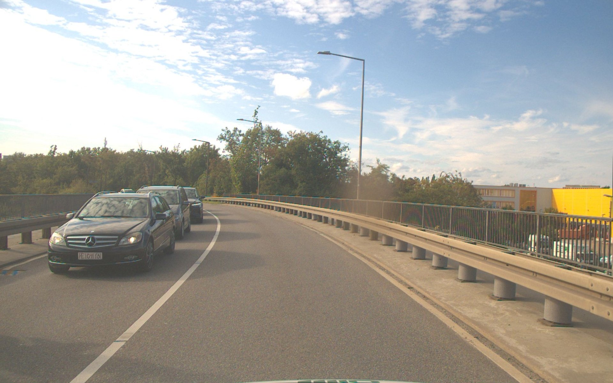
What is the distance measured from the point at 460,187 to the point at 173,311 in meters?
60.2

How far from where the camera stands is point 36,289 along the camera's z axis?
317 inches

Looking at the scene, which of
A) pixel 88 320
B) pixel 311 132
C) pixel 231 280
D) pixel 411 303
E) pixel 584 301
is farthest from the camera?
pixel 311 132

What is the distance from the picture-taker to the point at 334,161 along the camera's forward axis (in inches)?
2288

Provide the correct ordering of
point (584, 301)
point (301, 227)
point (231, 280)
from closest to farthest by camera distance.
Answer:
point (584, 301), point (231, 280), point (301, 227)

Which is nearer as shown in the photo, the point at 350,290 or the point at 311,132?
the point at 350,290

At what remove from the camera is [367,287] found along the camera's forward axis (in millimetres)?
8111

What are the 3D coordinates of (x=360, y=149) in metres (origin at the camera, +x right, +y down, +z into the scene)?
(2.72, -2.04, 28.62)

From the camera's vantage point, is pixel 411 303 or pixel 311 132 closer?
pixel 411 303

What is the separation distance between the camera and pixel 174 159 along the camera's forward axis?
79310mm

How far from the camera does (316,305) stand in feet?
22.9

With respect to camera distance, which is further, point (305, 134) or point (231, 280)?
point (305, 134)

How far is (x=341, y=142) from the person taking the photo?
60546 millimetres

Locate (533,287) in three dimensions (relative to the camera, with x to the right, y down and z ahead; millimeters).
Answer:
(2434, 1032, 5658)

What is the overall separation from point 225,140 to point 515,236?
57115mm

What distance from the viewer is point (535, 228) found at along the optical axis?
37.5 feet

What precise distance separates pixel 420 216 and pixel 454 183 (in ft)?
170

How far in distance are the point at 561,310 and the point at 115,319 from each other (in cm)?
504

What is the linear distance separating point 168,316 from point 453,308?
353 cm

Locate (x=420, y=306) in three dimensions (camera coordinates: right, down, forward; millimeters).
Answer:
(1437, 1495, 6820)

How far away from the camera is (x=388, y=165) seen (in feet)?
241

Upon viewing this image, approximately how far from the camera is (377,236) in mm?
14818

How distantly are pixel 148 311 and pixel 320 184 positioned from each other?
50.7m
